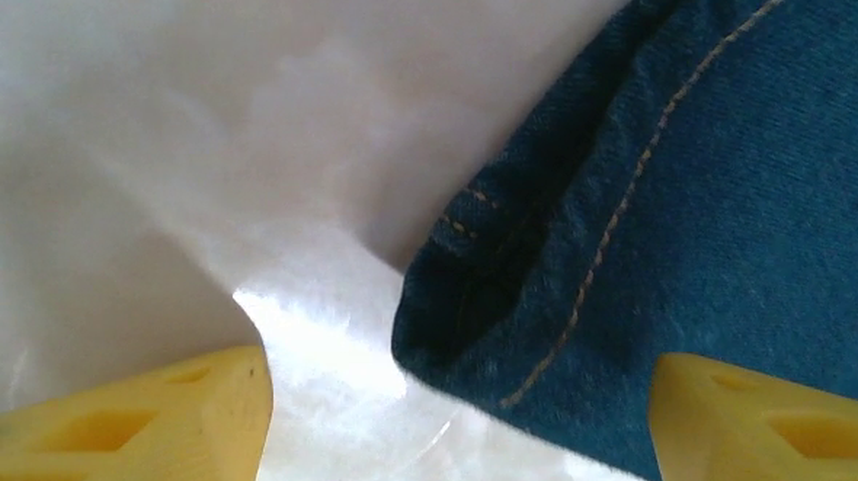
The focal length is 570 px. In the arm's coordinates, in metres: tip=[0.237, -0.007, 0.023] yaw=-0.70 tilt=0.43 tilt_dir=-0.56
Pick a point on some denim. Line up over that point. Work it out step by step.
Denim: at (713, 193)
Going straight down, the gripper lands at: (460, 379)
Offset right in the image ≈ 0.055 m
Offset up in the image ≈ 0.022 m
Image right, in the arm's axes = (cos(yaw), sin(yaw)) = (cos(-0.70), sin(-0.70)) = (0.765, -0.644)
Image up, in the arm's axes = (-sin(yaw), cos(yaw)) = (0.644, 0.765)
Move = offset right × image right + offset up × image up = 0.055 × (0.765, -0.644) + 0.022 × (0.644, 0.765) = (0.056, -0.019) m
Target = tip + move = (0.237, -0.007) + (0.056, -0.019) = (0.293, -0.026) m
Length of the move = √(0.056² + (-0.019)²) = 0.059 m
Lined up already (within 0.02 m)? 0.059 ≥ 0.02, so no
